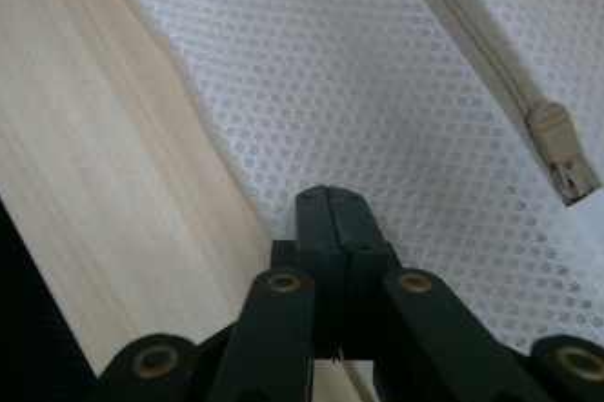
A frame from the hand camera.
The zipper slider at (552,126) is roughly 0.4 inches across.
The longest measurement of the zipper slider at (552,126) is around 1.1 inches.
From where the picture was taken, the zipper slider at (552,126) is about 4.3 inches away.
